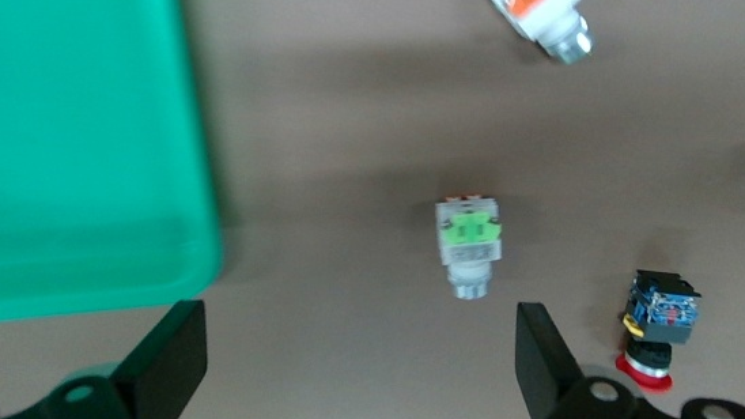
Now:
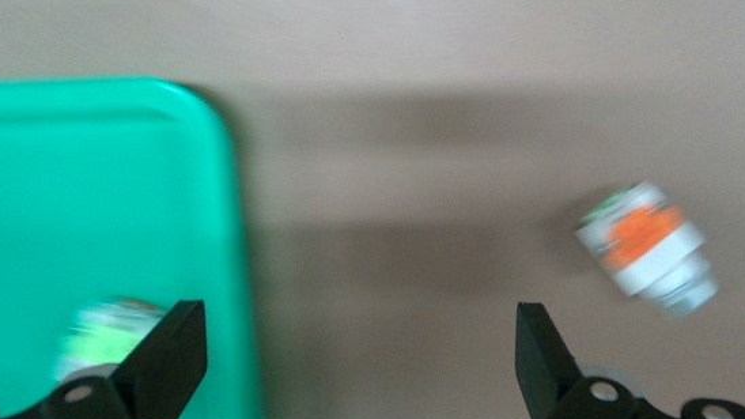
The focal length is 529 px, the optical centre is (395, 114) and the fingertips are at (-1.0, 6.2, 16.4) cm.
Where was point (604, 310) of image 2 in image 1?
[509, 70]
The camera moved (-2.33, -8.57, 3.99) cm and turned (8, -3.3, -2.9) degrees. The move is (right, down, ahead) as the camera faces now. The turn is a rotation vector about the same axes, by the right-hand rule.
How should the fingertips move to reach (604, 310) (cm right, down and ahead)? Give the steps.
Same point in image 1: (509, 70)
Lens distortion: small
Without the rotation = (509, 70) rotated by (-8, 3.3, 2.9) degrees = (541, 151)
Parallax in y = 151 - 310 = -159 px
Pixels from centre = 151 - 114 = 37 px
Depth = (focal length · move down - pixels from centre · move ahead) / parallax = (529 · (-8.57) - 37 · 3.99) / (-159) = (-4533.53 - 147.63) / (-159) = -4681.16 / (-159) = 29.4 cm
Right of the camera = (x - centre x) · depth / focal length = (604 - 395) · 29.4 / 529 = 11.6 cm
Down from the camera = (y - centre y) · depth / focal length = (310 - 114) · 29.4 / 529 = 10.9 cm
From the fingertips = (right, down, depth) - fingertips = (11.6, 10.9, 29.4) - (-1.0, 6.2, 16.4) = (12.6, 4.7, 13.0) cm
Between the fingers? no
